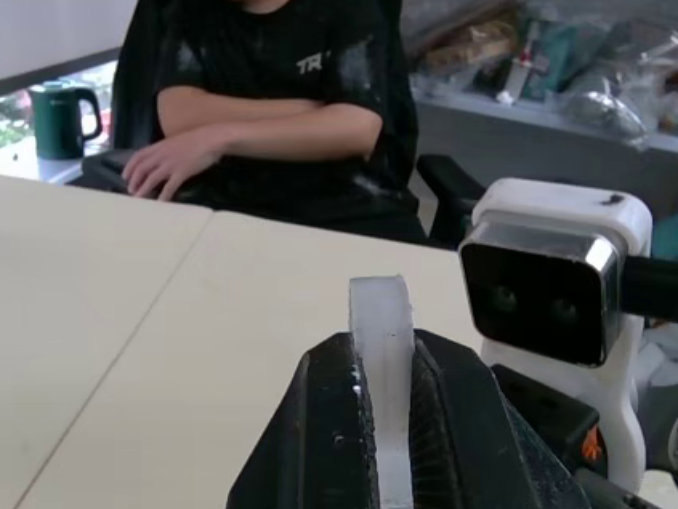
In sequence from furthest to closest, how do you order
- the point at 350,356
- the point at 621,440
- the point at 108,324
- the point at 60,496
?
the point at 108,324
the point at 60,496
the point at 621,440
the point at 350,356

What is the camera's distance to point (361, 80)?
1037mm

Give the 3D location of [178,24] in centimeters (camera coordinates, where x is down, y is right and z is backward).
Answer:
(-36.8, -25.7, -103.4)

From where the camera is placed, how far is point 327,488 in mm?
61

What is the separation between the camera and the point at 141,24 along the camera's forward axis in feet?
3.520

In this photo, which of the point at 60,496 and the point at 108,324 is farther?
the point at 108,324

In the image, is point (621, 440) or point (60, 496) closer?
point (621, 440)

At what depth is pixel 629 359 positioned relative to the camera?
7.16 inches

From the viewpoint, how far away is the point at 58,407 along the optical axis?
36.5 centimetres

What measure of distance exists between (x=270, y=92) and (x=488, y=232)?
912 mm

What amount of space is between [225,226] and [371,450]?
1.882ft

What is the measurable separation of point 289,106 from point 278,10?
5.77 inches

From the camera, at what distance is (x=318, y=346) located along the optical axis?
0.090 m

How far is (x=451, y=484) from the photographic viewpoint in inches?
2.46

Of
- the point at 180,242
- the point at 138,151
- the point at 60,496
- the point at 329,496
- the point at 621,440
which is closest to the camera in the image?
the point at 329,496

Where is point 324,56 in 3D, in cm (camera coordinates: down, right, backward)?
(-31.3, -2.3, -103.2)

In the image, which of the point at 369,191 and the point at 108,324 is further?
the point at 369,191

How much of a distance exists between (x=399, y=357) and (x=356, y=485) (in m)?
0.033

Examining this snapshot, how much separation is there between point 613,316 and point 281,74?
3.043 ft

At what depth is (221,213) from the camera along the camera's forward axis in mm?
655

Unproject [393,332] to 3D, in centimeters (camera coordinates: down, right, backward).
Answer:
(1.2, 0.8, -9.3)

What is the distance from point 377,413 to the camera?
94 mm
